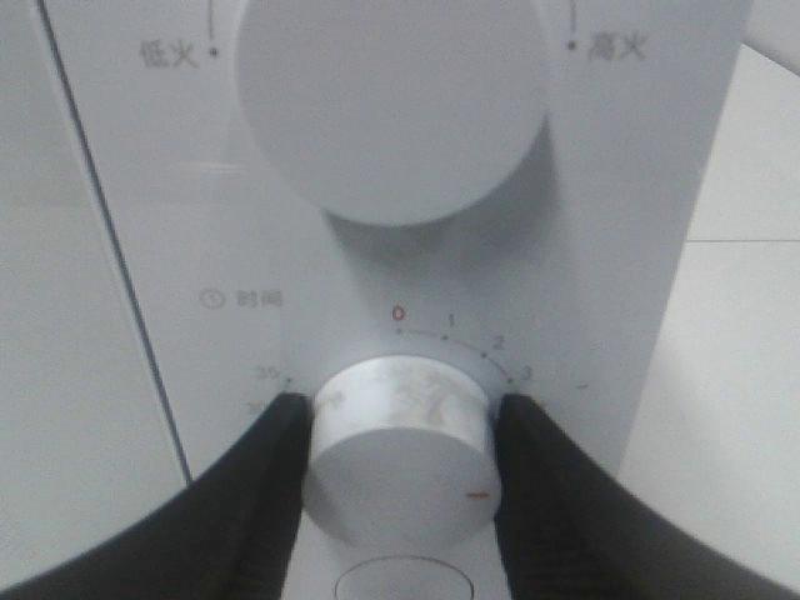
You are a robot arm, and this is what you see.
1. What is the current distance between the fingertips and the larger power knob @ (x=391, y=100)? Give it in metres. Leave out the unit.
0.072
